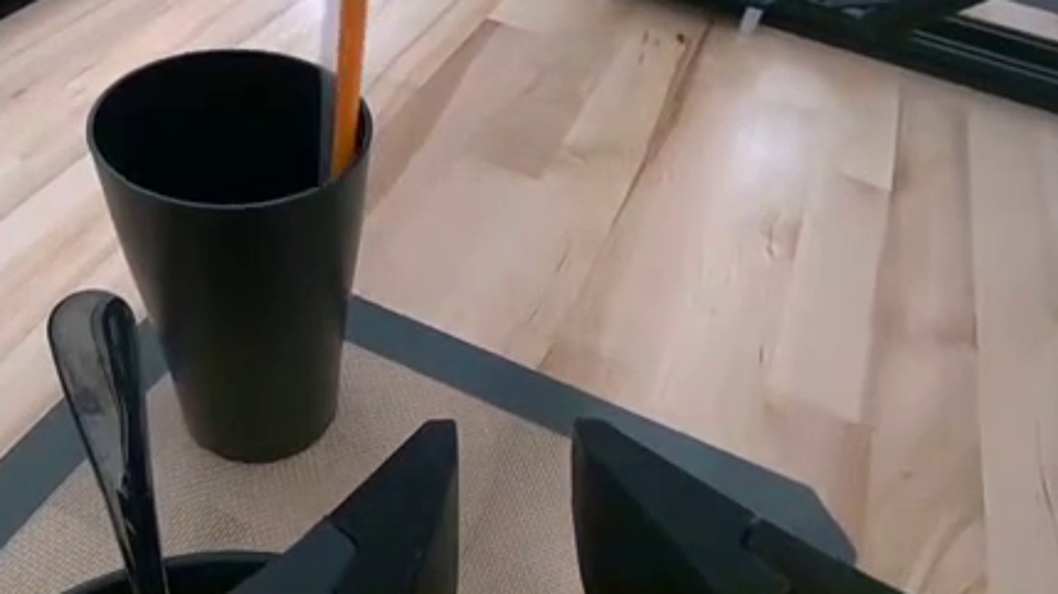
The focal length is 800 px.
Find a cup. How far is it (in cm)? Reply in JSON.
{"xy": [233, 242], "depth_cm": 20.8}
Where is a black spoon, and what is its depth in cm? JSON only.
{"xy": [107, 437], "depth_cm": 18.5}
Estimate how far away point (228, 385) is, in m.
0.26
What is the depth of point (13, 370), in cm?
31.6
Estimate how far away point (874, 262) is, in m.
0.43
